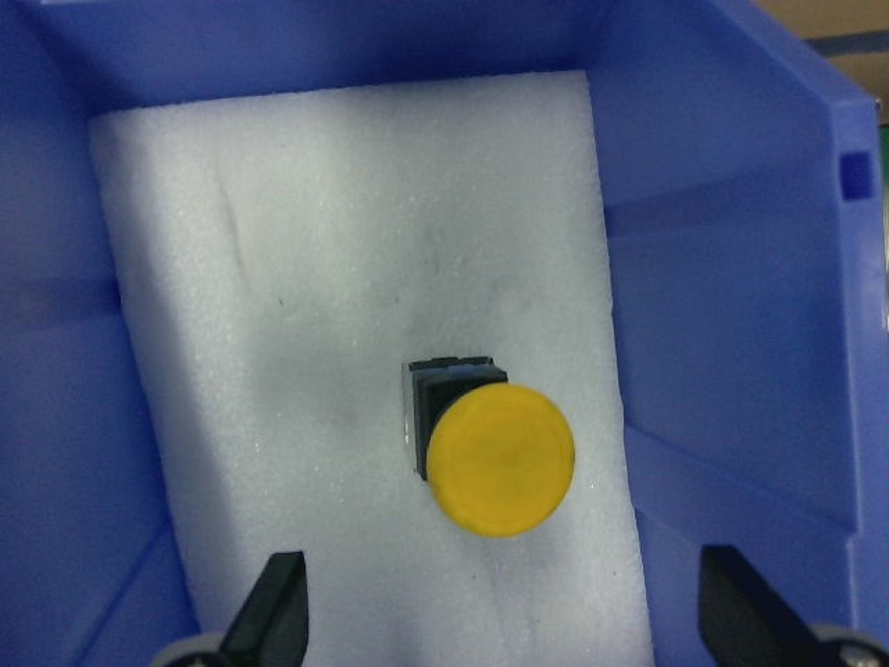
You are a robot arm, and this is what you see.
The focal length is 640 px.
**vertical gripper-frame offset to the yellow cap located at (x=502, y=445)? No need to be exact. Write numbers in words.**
three centimetres up

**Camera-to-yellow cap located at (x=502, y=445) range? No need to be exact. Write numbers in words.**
sixteen centimetres

